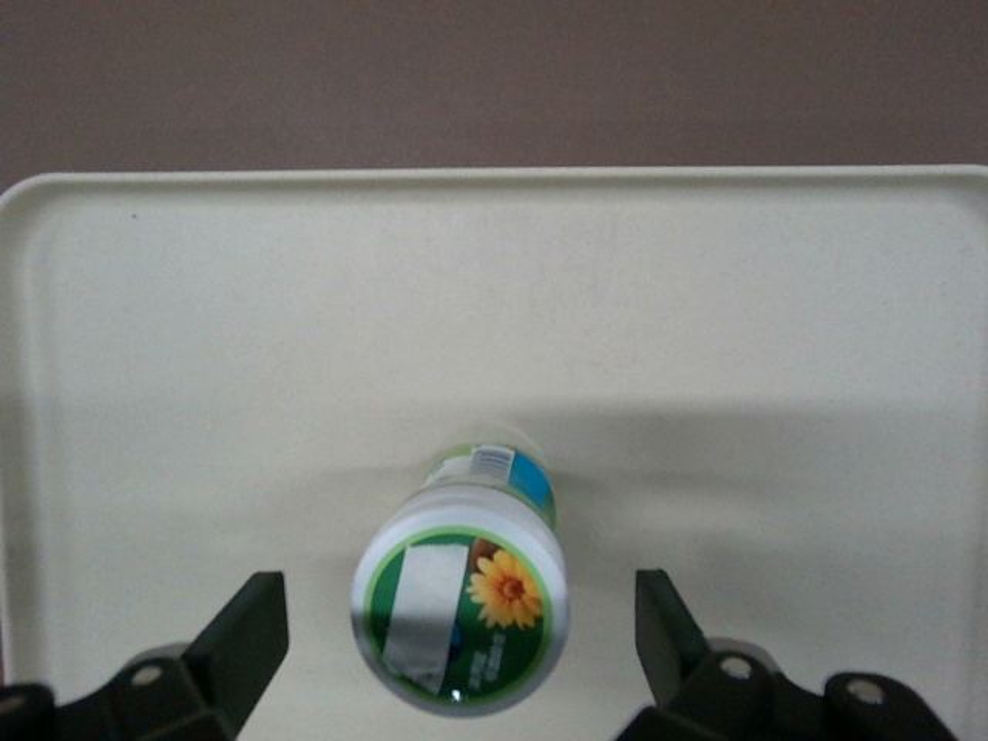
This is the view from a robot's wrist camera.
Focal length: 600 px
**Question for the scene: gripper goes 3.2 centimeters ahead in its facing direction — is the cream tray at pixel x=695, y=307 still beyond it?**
yes

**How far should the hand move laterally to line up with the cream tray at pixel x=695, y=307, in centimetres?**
right: 8.0 centimeters

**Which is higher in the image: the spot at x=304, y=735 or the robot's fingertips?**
the robot's fingertips

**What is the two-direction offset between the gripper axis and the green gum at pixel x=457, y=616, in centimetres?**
left: 0.1 centimeters, then down: 0.5 centimeters

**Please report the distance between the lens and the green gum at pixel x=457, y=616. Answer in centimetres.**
14.5 centimeters

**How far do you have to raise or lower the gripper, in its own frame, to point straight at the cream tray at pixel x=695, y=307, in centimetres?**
up: 6.8 centimeters

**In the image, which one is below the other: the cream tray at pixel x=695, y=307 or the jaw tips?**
the jaw tips

